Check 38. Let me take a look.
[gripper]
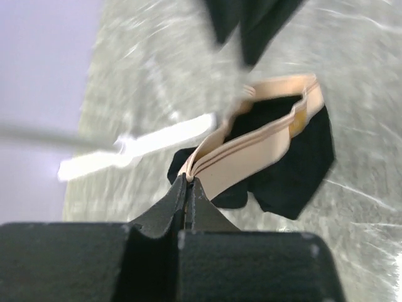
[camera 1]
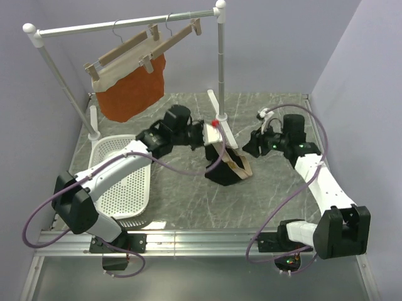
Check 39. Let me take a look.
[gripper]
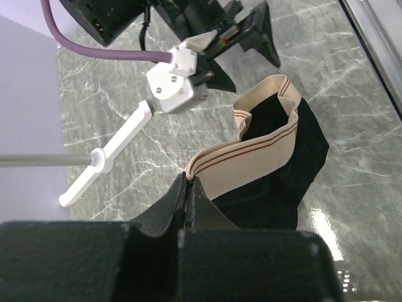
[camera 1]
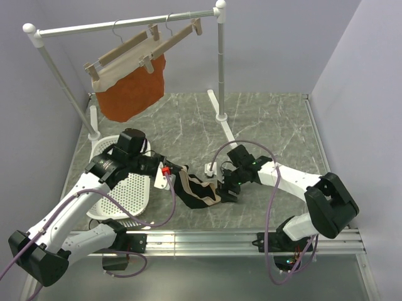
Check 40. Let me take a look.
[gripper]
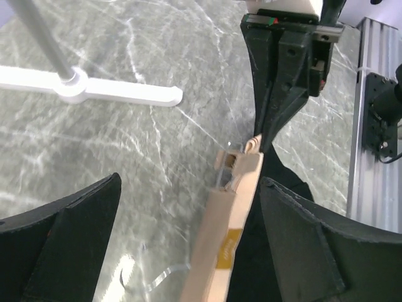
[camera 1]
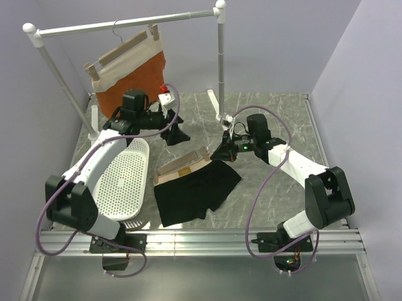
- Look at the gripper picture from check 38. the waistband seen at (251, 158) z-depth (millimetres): 183
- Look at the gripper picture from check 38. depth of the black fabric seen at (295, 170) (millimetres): 312
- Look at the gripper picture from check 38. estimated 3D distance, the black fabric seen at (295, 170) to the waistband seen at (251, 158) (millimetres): 155
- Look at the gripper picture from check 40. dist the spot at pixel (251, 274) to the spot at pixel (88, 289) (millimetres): 304
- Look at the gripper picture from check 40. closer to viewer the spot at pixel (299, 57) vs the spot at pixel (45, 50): spot at pixel (299, 57)
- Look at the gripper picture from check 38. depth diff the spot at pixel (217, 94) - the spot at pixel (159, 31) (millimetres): -91
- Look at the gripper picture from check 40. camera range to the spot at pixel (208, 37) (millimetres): 524
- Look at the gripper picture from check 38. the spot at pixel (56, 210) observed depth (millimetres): 543
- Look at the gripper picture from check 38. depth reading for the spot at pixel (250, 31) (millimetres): 179
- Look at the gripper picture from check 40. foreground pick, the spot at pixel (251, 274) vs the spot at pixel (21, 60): spot at pixel (251, 274)
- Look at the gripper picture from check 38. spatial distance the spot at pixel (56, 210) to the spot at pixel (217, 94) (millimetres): 434
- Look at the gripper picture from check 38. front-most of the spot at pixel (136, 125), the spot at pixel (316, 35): spot at pixel (316, 35)
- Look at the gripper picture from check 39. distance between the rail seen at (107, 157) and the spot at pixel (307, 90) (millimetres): 419
